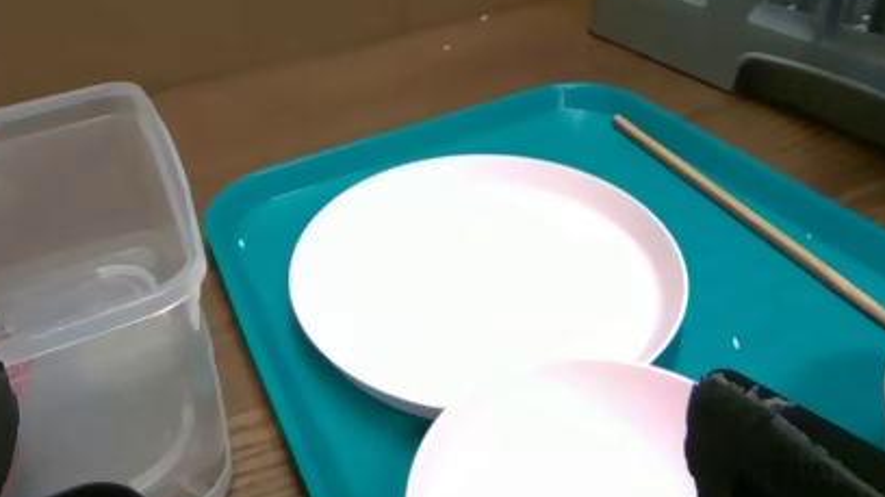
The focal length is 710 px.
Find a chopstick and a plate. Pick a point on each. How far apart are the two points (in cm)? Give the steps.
Chopstick: at (753, 218), depth ~ 37.1 cm
Plate: at (484, 268), depth ~ 36.1 cm
Gap across the image ~ 14.7 cm
Depth gap = 37.1 - 36.1 = 1.0 cm
Straight-line distance = sqrt(gap across the image**2 + depth gap**2) = sqrt(14.7**2 + 1.0**2) = 14.7 cm
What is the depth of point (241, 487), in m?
0.273
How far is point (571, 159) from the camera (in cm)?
44.6
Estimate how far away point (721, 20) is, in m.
0.501
